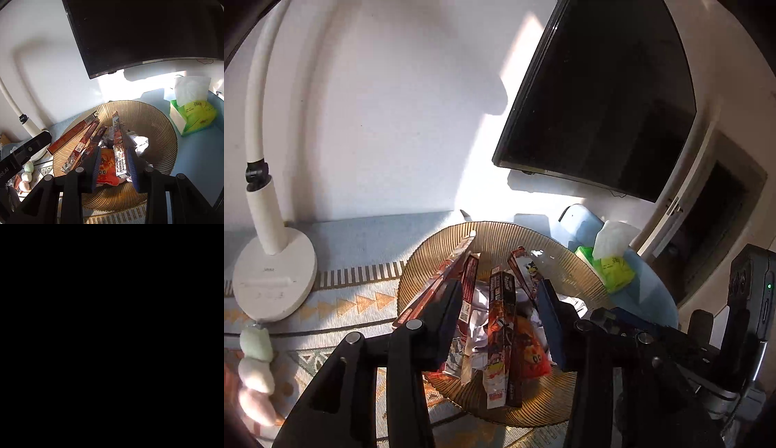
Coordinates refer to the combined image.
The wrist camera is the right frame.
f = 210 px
Operator: How far off is the ribbed amber bowl at (500, 238) from the dark screen at (597, 104), in m?
Robot: 0.261
Operator: How far off is pixel (521, 282) from pixel (527, 311), in m?
Robot: 0.039
Operator: How far off is pixel (557, 70) from pixel (619, 135), in m?
Robot: 0.215
Operator: How far off is pixel (336, 119) from pixel (458, 339), in m?
Robot: 0.303
Operator: Could you estimate how far pixel (619, 135) is from the camera, in m?
Robot: 0.336
